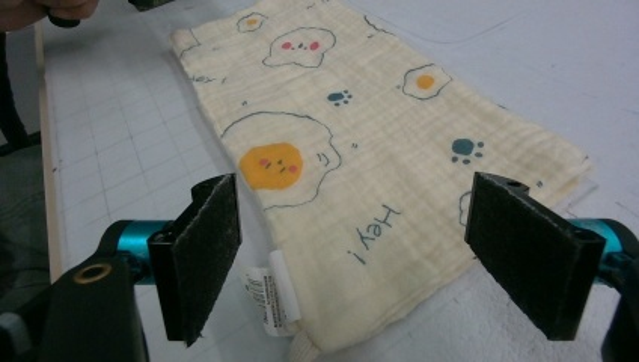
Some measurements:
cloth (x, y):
(362, 142)
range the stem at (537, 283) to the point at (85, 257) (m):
not in frame
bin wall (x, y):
not visible
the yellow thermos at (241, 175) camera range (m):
no yellow thermos in view
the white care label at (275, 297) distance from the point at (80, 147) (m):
0.182
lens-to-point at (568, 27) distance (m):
0.239
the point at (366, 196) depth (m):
0.167
